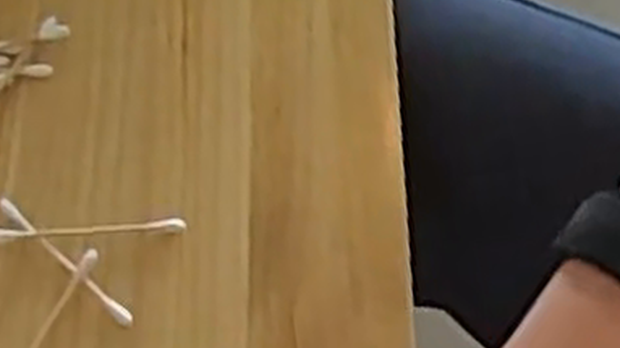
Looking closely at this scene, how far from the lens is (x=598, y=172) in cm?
60.0

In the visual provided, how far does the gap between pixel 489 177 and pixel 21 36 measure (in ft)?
0.794

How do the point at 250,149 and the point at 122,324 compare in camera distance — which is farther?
the point at 250,149

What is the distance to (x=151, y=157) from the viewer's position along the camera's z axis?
0.480m

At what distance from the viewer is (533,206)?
617 mm

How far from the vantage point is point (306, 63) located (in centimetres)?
51.1

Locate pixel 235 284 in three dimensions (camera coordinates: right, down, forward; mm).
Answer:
(-27, 41, 455)

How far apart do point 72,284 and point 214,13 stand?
5.50 inches

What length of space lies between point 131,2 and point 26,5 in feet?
0.147

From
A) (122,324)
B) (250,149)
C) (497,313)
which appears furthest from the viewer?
(497,313)

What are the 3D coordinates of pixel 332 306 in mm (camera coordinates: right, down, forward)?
(8, 49, 455)

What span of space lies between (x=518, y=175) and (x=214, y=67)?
7.11 inches

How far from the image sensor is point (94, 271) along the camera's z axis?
17.72 inches

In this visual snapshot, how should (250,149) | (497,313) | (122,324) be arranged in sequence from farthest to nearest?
(497,313) → (250,149) → (122,324)

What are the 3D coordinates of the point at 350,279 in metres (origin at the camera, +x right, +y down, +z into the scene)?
(0.015, 0.039, 0.461)

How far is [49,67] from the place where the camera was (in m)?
0.502

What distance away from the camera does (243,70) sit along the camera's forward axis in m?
0.506

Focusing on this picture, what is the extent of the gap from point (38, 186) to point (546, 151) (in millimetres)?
254

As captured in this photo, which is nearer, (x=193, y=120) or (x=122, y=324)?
(x=122, y=324)

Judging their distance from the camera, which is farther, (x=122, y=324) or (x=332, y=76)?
(x=332, y=76)

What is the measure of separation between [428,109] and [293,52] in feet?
0.366

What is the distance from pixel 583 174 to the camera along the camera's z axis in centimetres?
60.2

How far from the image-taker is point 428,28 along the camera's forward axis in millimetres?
573
